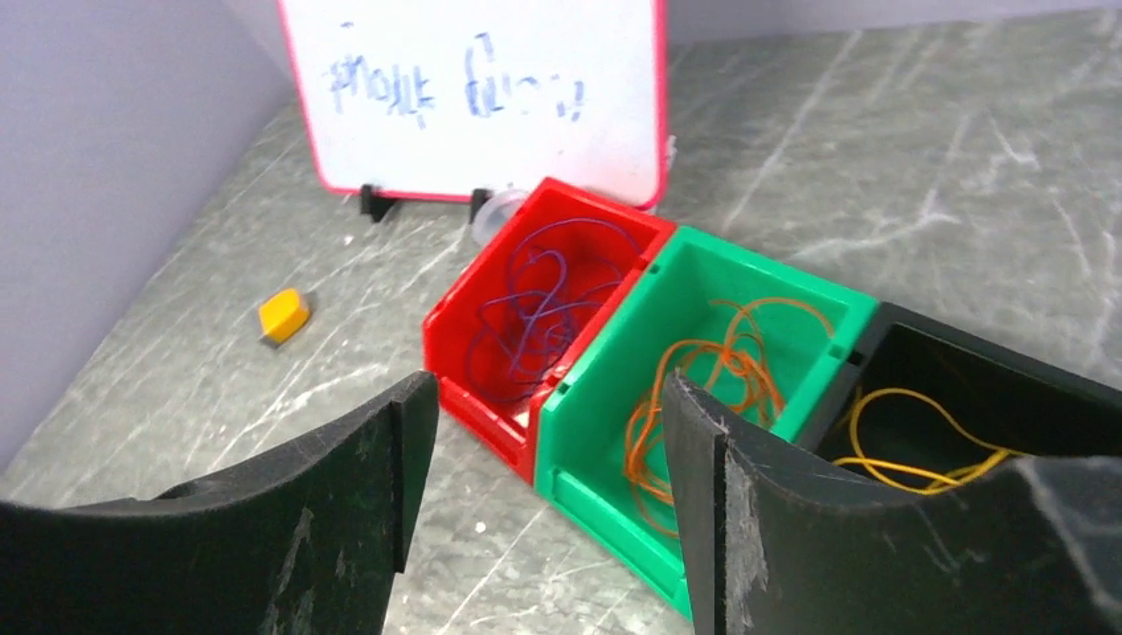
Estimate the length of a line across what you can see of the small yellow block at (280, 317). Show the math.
Physical span ≈ 5.1 cm
Edge pixels: (262, 333), (303, 298)
Span in pixels = √((303 − 262)² + (333 − 298)²) = 54 px
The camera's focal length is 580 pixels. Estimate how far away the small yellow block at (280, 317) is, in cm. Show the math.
Depth = focal length × physical span ÷ span in pixels = 580 × 5.1 ÷ 54 = 54.8 cm
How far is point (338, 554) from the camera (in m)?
0.085
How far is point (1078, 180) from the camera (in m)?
0.352
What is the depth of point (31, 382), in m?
0.668
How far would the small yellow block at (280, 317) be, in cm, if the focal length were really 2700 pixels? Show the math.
Depth = focal length × physical span ÷ span in pixels = 2700 × 5.1 ÷ 54 = 255.0 cm
